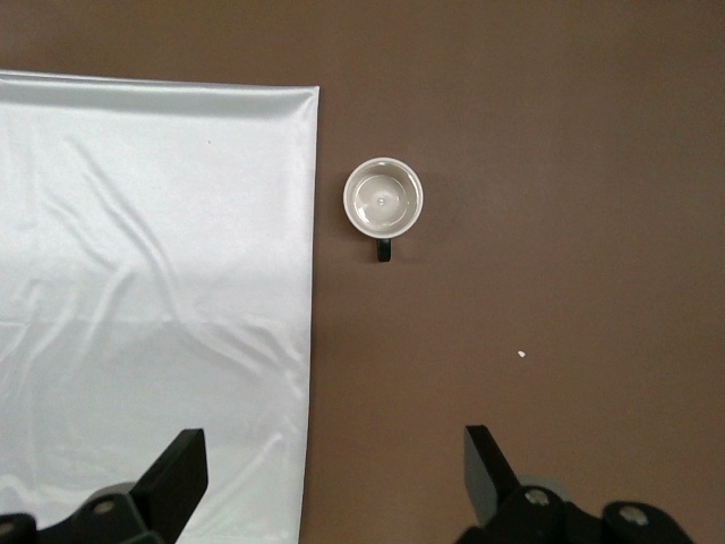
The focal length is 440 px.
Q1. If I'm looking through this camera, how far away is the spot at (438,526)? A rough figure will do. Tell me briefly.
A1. Around 658 mm.

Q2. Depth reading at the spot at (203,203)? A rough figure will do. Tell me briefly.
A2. Approximately 606 mm.

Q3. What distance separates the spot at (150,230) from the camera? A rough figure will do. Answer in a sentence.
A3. The spot at (150,230) sits about 610 mm away.

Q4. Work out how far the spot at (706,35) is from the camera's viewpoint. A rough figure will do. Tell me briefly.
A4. Maybe 571 mm.

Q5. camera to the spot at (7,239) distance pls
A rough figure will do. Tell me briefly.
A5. About 613 mm from the camera.

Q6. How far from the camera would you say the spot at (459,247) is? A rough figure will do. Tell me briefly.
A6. Depth: 610 mm.

